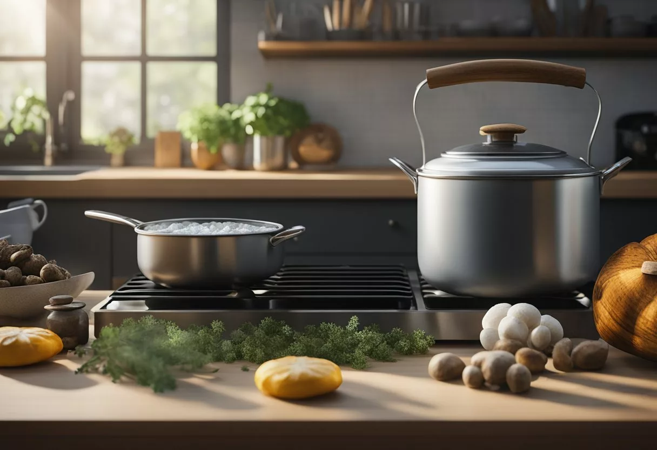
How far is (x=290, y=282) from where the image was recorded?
108 cm

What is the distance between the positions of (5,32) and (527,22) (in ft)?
8.10

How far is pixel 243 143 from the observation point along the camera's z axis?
319 centimetres

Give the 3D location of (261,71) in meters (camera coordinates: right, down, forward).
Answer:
(-0.32, -0.73, 3.46)

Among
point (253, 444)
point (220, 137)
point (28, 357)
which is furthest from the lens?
point (220, 137)

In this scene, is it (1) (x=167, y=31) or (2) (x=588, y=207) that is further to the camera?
(1) (x=167, y=31)

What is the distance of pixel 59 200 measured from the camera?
271 cm

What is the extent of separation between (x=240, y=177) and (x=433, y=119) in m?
1.15

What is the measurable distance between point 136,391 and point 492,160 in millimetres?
525

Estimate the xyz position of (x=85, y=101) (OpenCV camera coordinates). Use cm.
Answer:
(-119, -61, 360)

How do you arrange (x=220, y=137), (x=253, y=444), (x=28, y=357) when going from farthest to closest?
(x=220, y=137)
(x=28, y=357)
(x=253, y=444)

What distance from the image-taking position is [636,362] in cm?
87

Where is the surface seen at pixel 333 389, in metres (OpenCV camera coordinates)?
(0.00, 0.16, 0.73)

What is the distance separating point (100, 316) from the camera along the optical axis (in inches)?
36.9

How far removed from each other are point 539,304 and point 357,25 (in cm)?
244

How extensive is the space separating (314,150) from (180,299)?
230cm

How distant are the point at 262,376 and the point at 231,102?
113 inches

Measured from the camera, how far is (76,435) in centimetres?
66

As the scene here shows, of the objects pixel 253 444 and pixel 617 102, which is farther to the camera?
pixel 617 102

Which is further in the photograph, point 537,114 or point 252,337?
point 537,114

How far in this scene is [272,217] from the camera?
2.71 m

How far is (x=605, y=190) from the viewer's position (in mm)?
2631

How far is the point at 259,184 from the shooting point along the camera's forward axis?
8.87 ft
